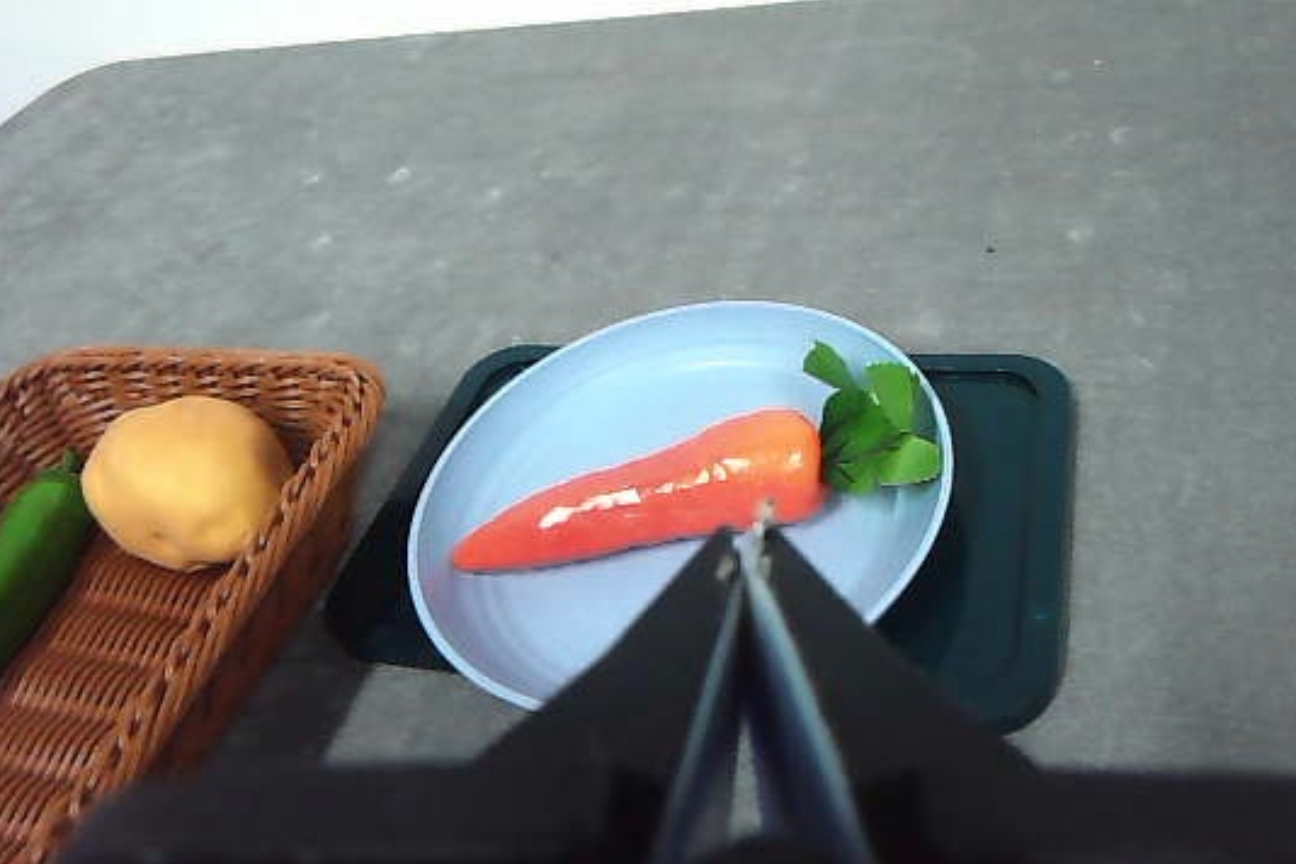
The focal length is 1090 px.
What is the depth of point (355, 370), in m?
0.436
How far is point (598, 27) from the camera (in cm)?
79.2
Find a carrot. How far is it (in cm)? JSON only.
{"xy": [641, 496], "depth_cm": 38.4}
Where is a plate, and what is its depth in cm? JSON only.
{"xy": [559, 406], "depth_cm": 45.4}
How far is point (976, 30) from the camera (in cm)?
67.1
